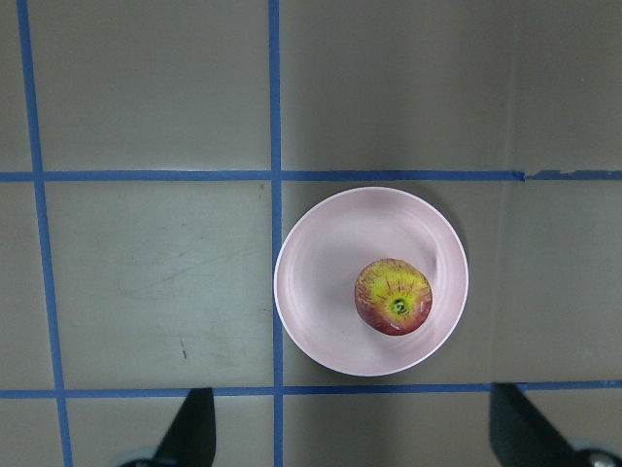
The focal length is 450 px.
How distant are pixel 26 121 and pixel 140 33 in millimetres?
144

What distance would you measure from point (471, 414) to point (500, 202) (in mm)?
246

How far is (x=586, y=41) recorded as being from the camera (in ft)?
1.468

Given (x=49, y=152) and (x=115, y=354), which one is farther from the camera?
(x=115, y=354)

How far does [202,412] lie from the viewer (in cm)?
13.4

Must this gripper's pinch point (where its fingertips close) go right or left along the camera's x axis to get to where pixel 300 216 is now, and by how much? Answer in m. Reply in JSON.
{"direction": "left", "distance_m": 0.027}

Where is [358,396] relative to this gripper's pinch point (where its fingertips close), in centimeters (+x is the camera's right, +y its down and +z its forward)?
(3.7, 12.7, 34.9)

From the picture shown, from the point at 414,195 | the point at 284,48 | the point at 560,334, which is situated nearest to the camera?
the point at 284,48

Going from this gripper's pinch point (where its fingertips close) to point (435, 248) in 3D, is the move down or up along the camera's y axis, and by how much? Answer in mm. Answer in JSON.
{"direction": "up", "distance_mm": 42}

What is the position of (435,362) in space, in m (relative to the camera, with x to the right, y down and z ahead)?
(0.135, 0.146, 0.505)

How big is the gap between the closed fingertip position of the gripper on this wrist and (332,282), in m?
0.319

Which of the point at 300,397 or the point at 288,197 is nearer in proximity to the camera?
the point at 288,197

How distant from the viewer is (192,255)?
475 mm

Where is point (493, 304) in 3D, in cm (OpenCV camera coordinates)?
(19.6, 7.8, 49.4)

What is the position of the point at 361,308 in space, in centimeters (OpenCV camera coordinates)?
(4.4, 7.3, 42.8)

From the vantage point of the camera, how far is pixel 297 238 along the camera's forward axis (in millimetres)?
456

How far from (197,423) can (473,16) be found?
452 millimetres

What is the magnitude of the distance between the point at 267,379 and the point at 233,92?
12.19 inches

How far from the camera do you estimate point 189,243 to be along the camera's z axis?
472mm

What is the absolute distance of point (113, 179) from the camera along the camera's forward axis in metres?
0.458

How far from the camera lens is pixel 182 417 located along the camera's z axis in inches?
4.97

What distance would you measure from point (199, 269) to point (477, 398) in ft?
1.133

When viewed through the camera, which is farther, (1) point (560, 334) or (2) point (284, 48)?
(1) point (560, 334)

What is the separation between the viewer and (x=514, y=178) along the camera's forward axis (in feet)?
1.543

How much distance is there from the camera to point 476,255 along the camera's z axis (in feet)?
1.587

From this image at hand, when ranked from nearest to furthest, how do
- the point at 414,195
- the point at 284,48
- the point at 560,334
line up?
the point at 284,48, the point at 414,195, the point at 560,334

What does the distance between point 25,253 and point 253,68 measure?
304 mm
